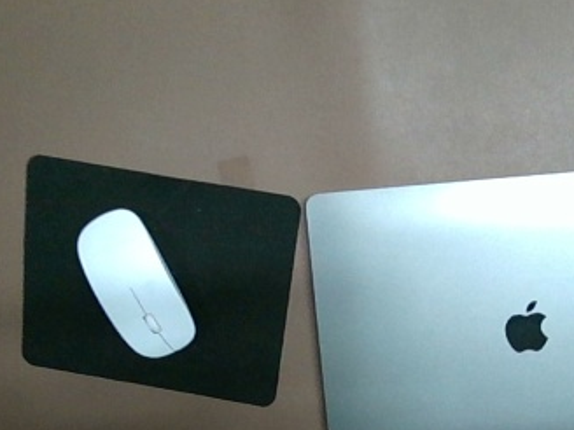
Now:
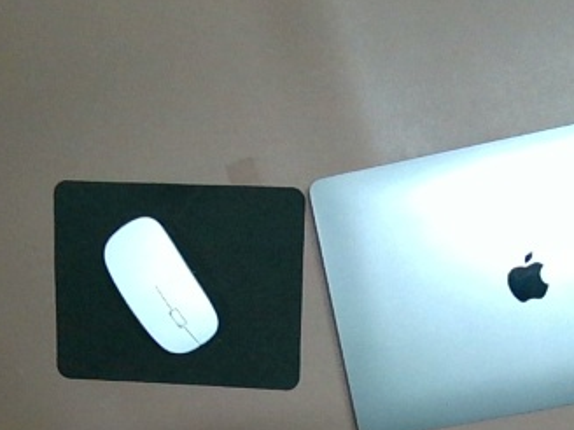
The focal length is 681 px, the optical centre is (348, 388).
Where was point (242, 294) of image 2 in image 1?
[223, 304]
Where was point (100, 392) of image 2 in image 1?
[65, 385]
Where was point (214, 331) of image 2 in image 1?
[190, 339]
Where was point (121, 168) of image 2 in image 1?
[103, 150]
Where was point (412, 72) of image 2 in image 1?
[434, 86]
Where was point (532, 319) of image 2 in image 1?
[526, 370]
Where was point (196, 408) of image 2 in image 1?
[165, 413]
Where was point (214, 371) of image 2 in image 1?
[186, 379]
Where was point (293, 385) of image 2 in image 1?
[268, 403]
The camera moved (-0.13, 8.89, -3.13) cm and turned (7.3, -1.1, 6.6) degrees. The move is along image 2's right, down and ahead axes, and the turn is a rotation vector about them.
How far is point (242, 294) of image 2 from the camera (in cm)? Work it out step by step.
Match in image 1: (223, 304)
Lens distortion: small
With the camera's turn undone = (223, 304) rotated by (-7.3, 1.1, -6.6) degrees = (233, 405)
Shift in y = 405 − 294 = 111 px
Pixels from centre = 405 − 388 = 17 px
Depth = (focal length × move down − pixels from centre × move ahead) / shift = (681 × 8.89 − 17 × (-3.13)) / 111 = (6054.09 − (-53.21)) / 111 = 6107.3 / 111 = 55.0 cm
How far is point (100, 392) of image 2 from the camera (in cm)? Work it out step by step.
Match in image 1: (65, 385)
Lens distortion: small
With the camera's turn undone = (65, 385) rotated by (-7.3, 1.1, -6.6) degrees = (84, 504)
Shift in y = 504 − 392 = 112 px
Pixels from centre = 504 − 388 = 116 px
Depth = (focal length × move down − pixels from centre × move ahead) / shift = (681 × 8.89 − 116 × (-3.13)) / 112 = (6054.09 − (-363.08)) / 112 = 6417.17 / 112 = 57.3 cm
